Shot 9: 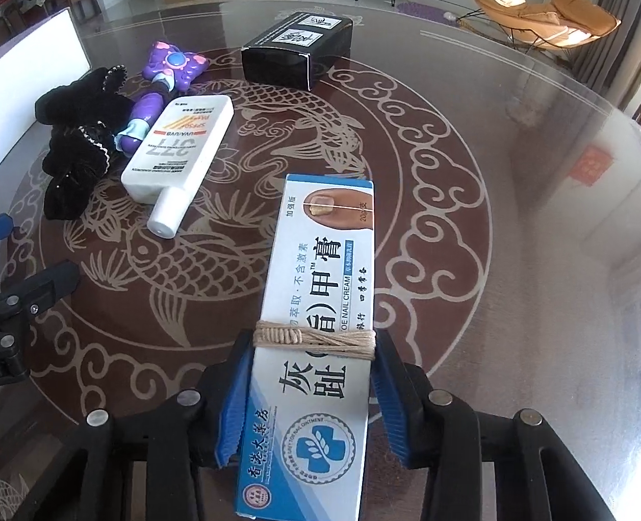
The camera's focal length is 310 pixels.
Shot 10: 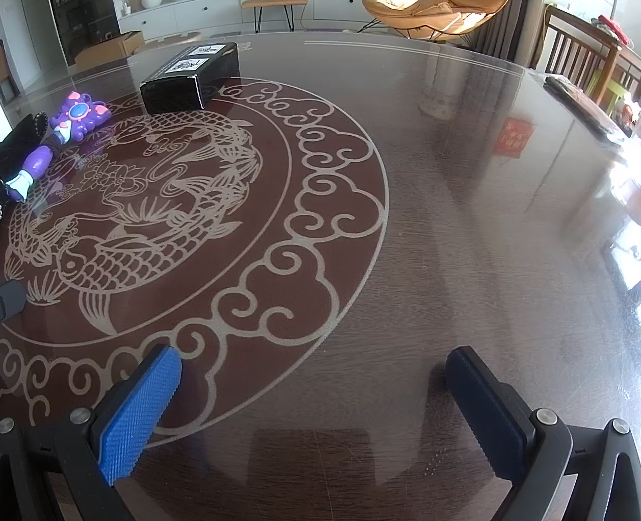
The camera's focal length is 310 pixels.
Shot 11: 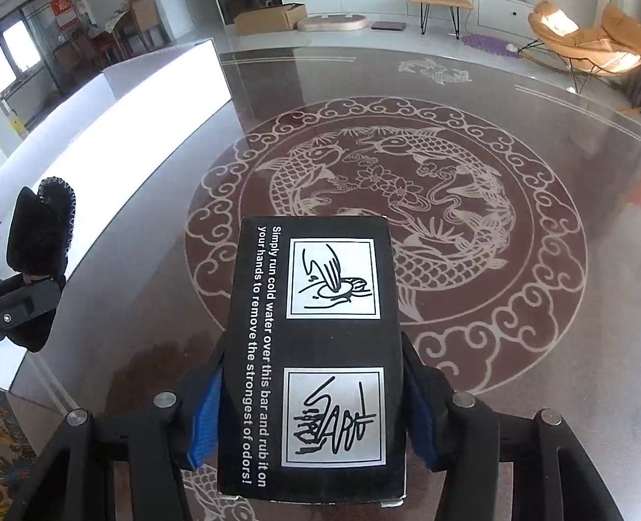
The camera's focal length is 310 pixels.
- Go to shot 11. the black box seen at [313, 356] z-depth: 9.8 centimetres
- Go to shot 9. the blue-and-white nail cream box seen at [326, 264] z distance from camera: 12.5 centimetres
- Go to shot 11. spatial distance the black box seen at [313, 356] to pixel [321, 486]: 4.3 centimetres
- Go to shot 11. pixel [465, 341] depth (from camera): 18.5 centimetres
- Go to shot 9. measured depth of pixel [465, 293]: 14.7 centimetres
